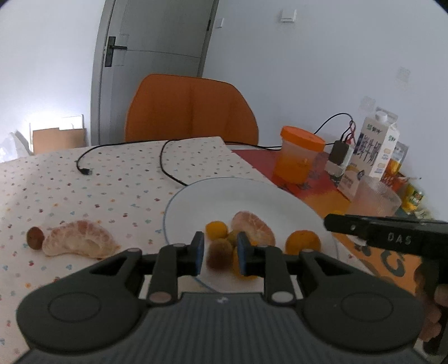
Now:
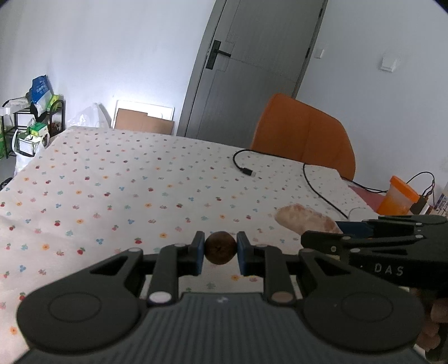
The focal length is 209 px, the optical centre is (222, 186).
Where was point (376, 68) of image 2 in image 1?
[276, 22]
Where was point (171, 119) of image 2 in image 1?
[82, 127]
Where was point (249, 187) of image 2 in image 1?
[78, 189]
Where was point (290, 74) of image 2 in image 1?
[192, 51]
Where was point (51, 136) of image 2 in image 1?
out of view
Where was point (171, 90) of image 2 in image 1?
[76, 98]
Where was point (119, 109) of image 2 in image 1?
[33, 131]
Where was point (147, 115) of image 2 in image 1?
[59, 129]
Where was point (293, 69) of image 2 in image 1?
[194, 45]
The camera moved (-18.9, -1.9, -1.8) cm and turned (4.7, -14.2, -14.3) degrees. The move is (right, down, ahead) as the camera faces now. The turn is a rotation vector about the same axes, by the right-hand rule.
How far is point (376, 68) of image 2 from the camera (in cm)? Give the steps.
In image 1: (276, 22)
Lens distortion: too large to triangulate
Depth: about 80.8 cm
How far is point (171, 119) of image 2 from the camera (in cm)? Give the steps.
In image 1: (82, 127)
Lens distortion: too large to triangulate
Depth: about 152.1 cm
